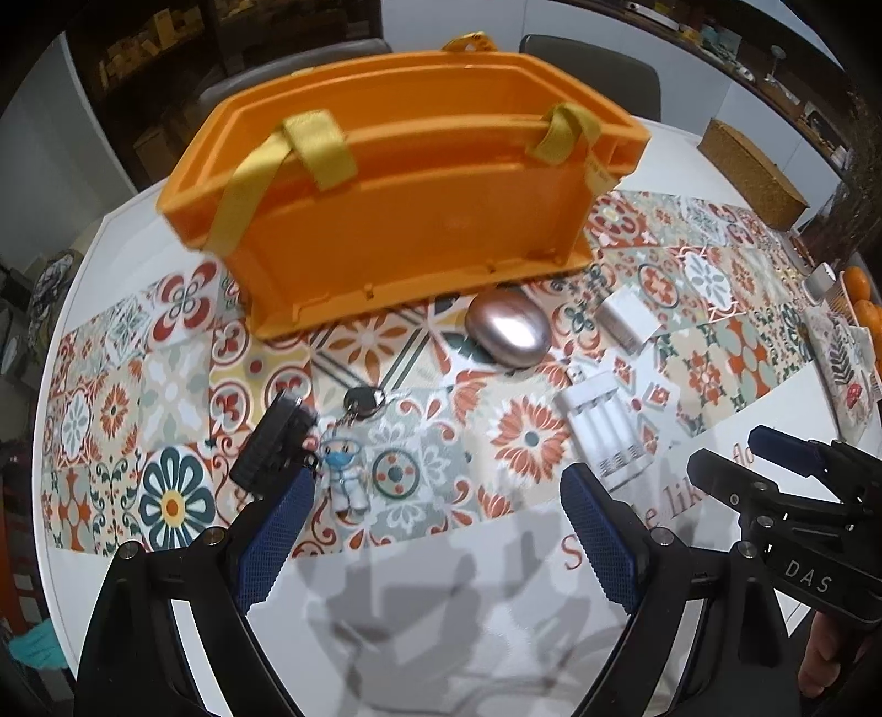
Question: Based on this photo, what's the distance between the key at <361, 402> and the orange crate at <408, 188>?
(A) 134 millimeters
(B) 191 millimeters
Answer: A

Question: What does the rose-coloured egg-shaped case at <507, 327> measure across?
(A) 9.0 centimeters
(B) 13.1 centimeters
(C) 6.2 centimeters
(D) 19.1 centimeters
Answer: C

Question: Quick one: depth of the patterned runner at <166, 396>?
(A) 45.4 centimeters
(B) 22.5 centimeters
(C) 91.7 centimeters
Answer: B

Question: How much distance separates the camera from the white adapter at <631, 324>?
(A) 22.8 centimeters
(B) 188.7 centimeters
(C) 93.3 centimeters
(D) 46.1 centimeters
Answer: A

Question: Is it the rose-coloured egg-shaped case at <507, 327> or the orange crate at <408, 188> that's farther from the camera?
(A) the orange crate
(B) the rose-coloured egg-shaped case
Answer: B

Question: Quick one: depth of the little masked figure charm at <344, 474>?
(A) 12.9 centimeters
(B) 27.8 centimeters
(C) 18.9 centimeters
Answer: C

